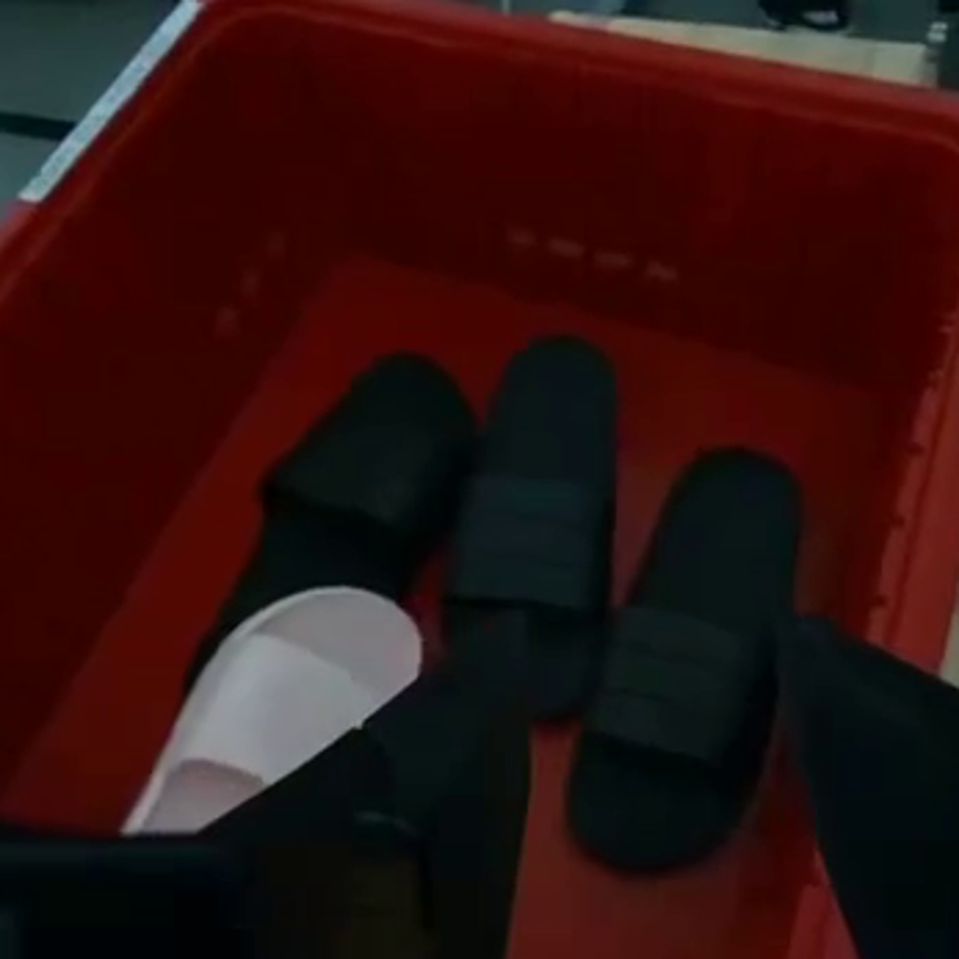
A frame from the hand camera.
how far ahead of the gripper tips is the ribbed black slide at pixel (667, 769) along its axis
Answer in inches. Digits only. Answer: 10.5
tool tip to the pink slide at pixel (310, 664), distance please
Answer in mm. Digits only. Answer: 368
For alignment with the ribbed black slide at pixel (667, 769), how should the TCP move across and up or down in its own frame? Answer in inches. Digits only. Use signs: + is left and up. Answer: -1.2, -8.4
